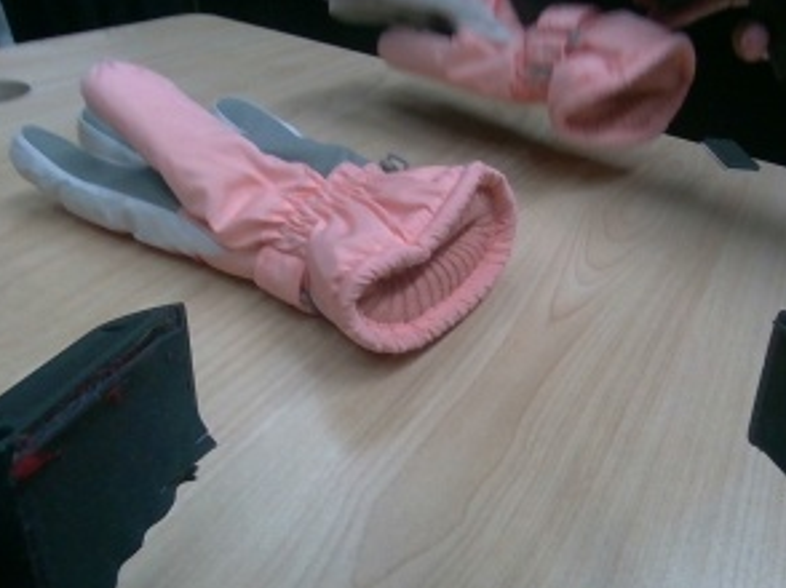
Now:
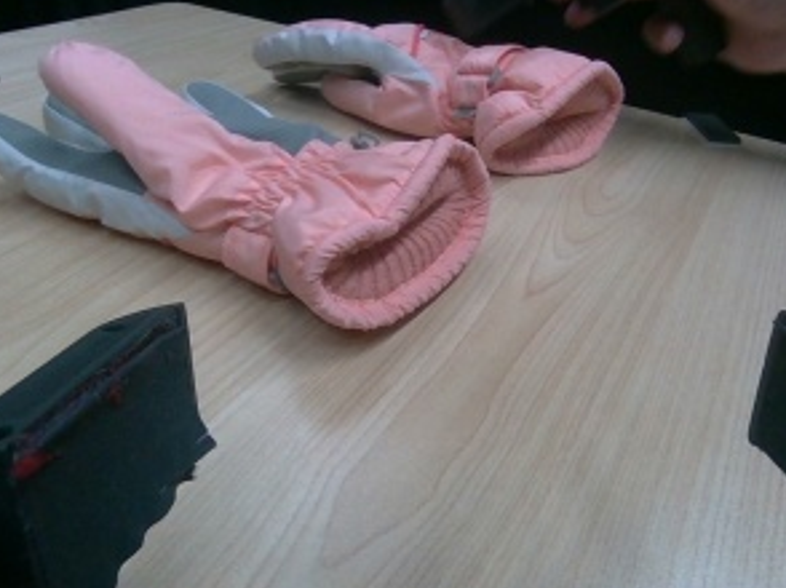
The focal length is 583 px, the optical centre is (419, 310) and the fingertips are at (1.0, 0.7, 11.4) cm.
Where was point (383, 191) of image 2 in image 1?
[415, 217]
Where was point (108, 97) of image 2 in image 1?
[148, 117]
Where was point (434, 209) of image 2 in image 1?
[462, 234]
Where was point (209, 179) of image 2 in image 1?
[244, 199]
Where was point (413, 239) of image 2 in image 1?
[441, 263]
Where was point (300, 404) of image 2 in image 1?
[330, 425]
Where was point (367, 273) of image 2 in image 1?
[398, 298]
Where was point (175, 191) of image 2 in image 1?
[210, 210]
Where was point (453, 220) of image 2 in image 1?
[479, 244]
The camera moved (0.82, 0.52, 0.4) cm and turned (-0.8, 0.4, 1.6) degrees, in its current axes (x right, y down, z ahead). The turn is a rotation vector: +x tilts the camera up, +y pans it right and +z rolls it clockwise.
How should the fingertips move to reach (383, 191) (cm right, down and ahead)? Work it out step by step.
In image 1: (415, 217)
Lens distortion: small
Without the rotation = (415, 217) rotated by (0.8, -0.4, -1.6) degrees = (408, 209)
Parallax in x = 408 - 383 = 25 px
Pixels from centre = 408 - 419 = -11 px
Depth = (focal length * move right - pixels from centre * move ahead) / parallax = (583 * 0.82 - (-11) * 0.4) / 25 = (478.06 - (-4.4)) / 25 = 482.46 / 25 = 19.3 cm
Right of the camera = (x - centre x) * depth / focal length = (383 - 419) * 19.3 / 583 = -1.2 cm
Down from the camera = (y - centre y) * depth / focal length = (191 - 310) * 19.3 / 583 = -3.9 cm
Offset = (right, down, depth) - fingertips = (-1.2, -3.9, 19.3) - (1.0, 0.7, 11.4) = (-2.2, -4.6, 7.9) cm
Is that point where the fingertips would close? no
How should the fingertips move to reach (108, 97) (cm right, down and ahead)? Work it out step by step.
In image 1: (148, 117)
Lens distortion: small
Without the rotation = (148, 117) rotated by (0.8, -0.4, -1.6) degrees = (136, 115)
Parallax in x = 136 - 108 = 28 px
Pixels from centre = 136 - 419 = -283 px
Depth = (focal length * move right - pixels from centre * move ahead) / parallax = (583 * 0.82 - (-283) * 0.4) / 28 = (478.06 - (-113.2)) / 28 = 591.26 / 28 = 21.1 cm
Right of the camera ≈ -11.4 cm
Down from the camera ≈ -7.8 cm
Offset = (right, down, depth) - fingertips = (-11.4, -7.8, 21.1) - (1.0, 0.7, 11.4) = (-12.4, -8.5, 9.7) cm
Is that point where the fingertips would close? no
